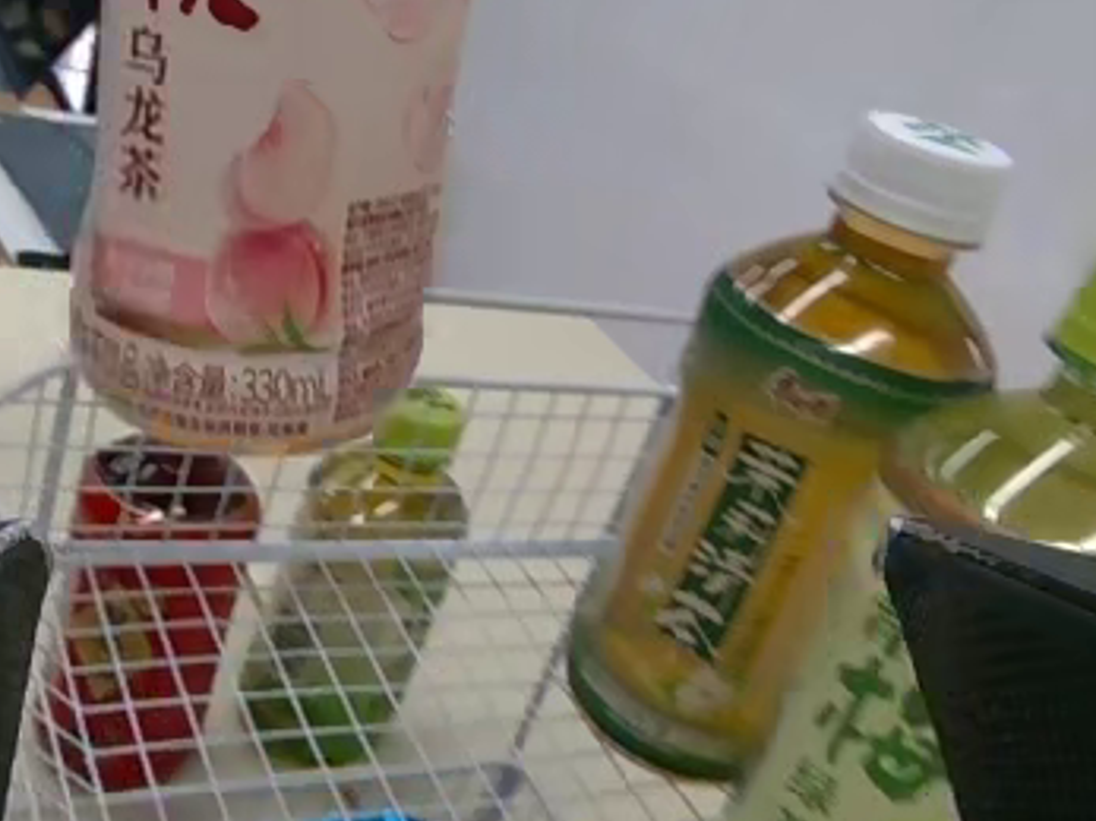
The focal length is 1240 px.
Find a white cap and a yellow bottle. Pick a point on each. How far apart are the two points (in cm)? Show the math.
White cap: at (923, 178), depth ≈ 24.3 cm
Yellow bottle: at (838, 329), depth ≈ 24.7 cm
Offset in the image plane ≈ 3.4 cm
Depth offset = 24.7 − 24.3 = 0.4 cm
Straight-line distance = √(offset in the image plane² + depth offset²) = √(3.4² + 0.4²) = 3.4 cm
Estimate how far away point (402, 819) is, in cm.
31.5
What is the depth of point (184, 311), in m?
0.203
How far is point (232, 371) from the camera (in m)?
0.207
